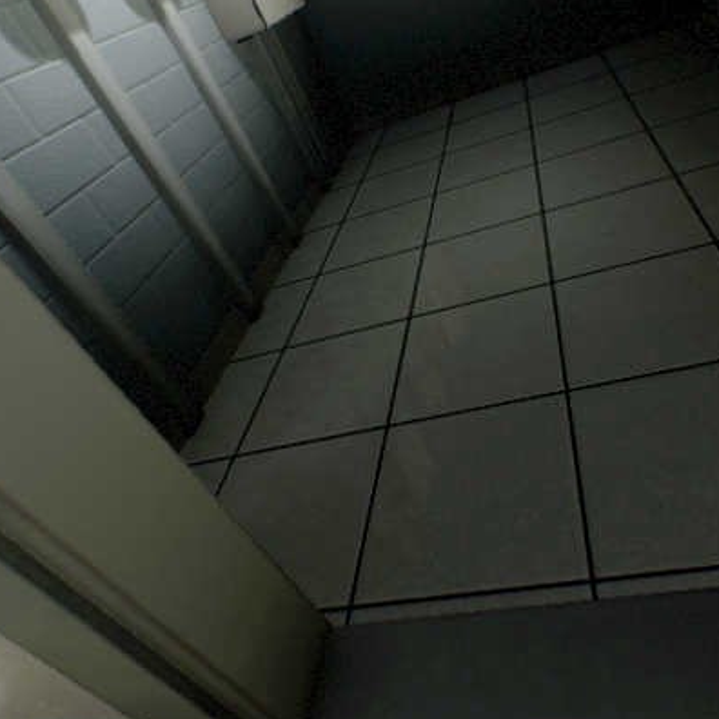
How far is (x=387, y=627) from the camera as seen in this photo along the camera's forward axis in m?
1.17

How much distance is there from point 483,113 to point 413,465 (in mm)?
2669

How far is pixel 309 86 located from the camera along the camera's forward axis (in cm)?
356

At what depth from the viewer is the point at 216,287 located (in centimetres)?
235

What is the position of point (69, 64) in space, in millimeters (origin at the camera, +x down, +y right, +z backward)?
(-940, -900, -1900)

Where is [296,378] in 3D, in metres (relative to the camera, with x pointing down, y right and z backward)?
(0.05, -0.20, -2.02)

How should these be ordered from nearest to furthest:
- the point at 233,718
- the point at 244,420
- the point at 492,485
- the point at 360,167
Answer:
the point at 233,718 < the point at 492,485 < the point at 244,420 < the point at 360,167

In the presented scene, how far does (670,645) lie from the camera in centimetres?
91

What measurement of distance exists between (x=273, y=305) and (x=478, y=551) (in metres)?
1.57

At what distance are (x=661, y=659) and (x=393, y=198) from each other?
7.89ft

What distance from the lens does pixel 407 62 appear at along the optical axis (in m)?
3.73

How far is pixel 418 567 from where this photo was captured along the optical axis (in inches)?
49.9

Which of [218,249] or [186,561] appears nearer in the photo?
[186,561]

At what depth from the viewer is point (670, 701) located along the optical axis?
0.86 meters

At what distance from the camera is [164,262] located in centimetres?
212

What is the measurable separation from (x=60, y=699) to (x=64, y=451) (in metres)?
0.60

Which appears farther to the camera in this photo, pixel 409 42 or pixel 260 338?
pixel 409 42

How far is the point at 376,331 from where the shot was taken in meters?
2.03

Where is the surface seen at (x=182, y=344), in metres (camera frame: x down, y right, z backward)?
(-0.07, -0.60, -2.13)

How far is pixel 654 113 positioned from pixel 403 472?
2089 millimetres

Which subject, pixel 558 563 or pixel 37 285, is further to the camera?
pixel 37 285

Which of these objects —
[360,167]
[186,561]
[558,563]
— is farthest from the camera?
[360,167]

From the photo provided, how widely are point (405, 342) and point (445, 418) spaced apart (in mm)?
415
